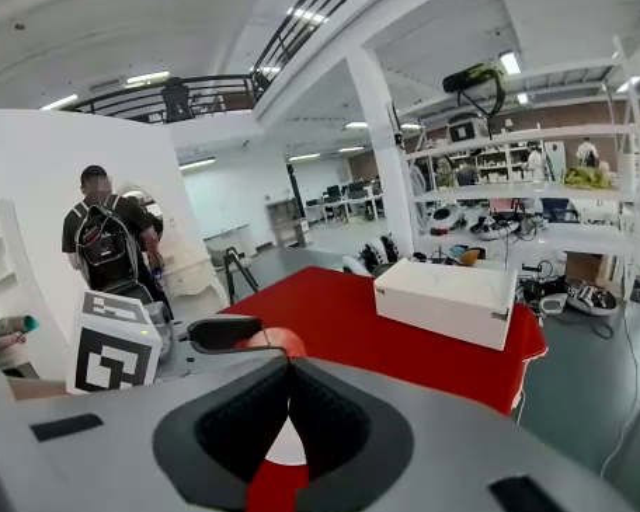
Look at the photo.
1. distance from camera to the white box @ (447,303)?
315 millimeters
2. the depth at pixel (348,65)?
1779 millimeters
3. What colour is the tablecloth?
Red.
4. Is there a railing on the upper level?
Yes, a dark one.
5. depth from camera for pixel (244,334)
250 millimeters
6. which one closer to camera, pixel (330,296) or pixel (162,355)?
pixel (162,355)
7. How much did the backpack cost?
Can't tell from the photo.
